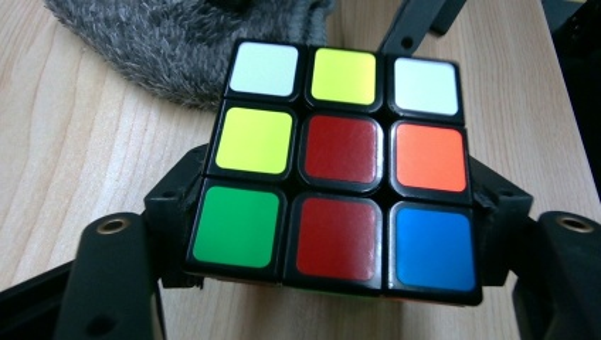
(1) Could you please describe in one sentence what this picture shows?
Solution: A scrambled puzzle cube with colourful square stickers is held between black gripper fingers above a light wood-grain surface, with a fuzzy grey item behind it.
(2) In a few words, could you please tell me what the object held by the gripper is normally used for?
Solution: Solving as a twisting puzzle
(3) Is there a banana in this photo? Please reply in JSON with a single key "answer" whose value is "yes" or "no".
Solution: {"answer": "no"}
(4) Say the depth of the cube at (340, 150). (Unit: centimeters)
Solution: 6.0 cm
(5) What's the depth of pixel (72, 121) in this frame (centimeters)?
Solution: 13.2 cm
